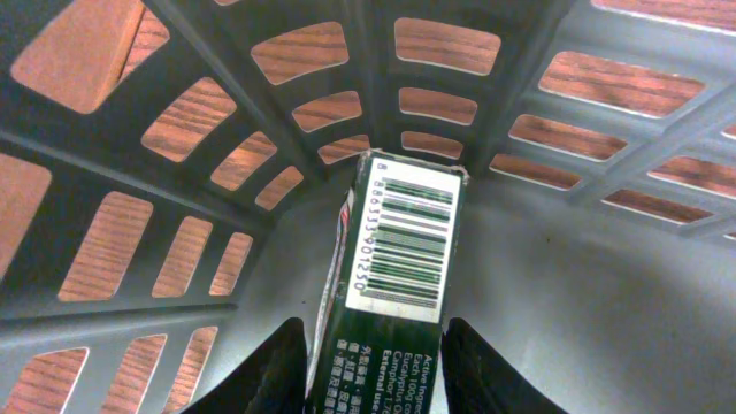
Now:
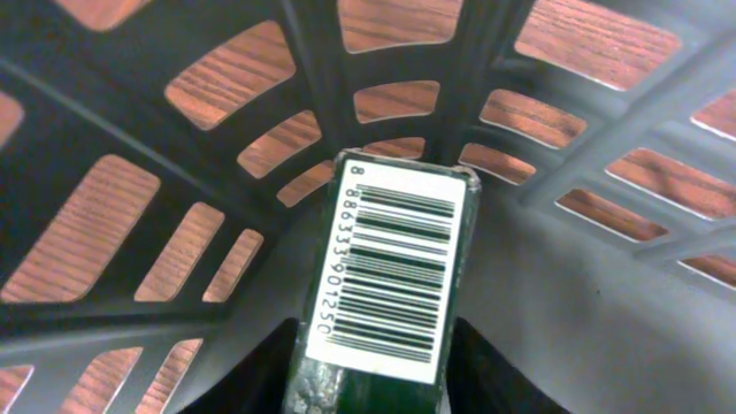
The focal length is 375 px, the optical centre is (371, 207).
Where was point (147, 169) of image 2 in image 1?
[142, 198]
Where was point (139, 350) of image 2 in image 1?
[165, 336]
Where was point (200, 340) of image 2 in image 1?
[215, 327]
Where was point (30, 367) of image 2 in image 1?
[86, 349]
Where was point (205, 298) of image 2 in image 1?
[211, 292]
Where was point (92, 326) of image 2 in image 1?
[126, 317]
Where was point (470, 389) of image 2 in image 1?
on the gripper
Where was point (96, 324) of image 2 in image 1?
[128, 316]
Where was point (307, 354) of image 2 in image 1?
moved
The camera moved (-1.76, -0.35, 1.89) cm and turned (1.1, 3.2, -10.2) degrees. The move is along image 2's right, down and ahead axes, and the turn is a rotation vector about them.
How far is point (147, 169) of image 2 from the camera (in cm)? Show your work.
In image 1: (142, 198)
Lens distortion: small
Corrected for the turn = (142, 198) rotated by (-1.1, -3.2, 10.2) degrees = (117, 161)
Shift in x = 117 - 147 = -30 px
Pixels from centre = 117 - 371 = -254 px
Depth = (focal length × move right - pixels from centre × move ahead) / shift = (375 × (-1.76) - (-254) × 1.89) / (-30) = (-660 - (-480.06)) / (-30) = -179.94 / (-30) = 6.0 cm
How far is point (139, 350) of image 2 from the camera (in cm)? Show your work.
In image 1: (165, 336)
Lens distortion: small
Corrected for the turn = (165, 336) rotated by (-1.1, -3.2, 10.2) degrees = (114, 307)
Shift in y = 307 - 350 = -43 px
Pixels from centre = 307 - 207 = 100 px
Depth = (focal length × move down - pixels from centre × move ahead) / shift = (375 × (-0.35) - 100 × 1.89) / (-43) = (-131.25 - 189) / (-43) = -320.25 / (-43) = 7.4 cm
